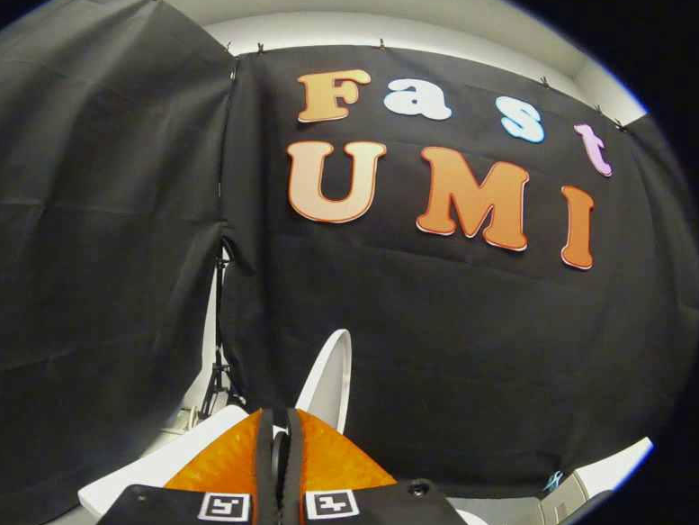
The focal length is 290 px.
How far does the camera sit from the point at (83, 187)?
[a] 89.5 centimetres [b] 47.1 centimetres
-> b
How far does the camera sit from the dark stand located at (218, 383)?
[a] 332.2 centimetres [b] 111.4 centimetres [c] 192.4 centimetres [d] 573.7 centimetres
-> b
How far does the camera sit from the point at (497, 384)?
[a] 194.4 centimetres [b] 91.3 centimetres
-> b
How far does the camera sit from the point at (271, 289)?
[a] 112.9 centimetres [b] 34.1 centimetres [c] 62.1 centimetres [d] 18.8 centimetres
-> a
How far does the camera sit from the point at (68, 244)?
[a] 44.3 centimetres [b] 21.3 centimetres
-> a
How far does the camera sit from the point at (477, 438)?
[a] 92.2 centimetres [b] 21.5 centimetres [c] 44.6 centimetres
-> a
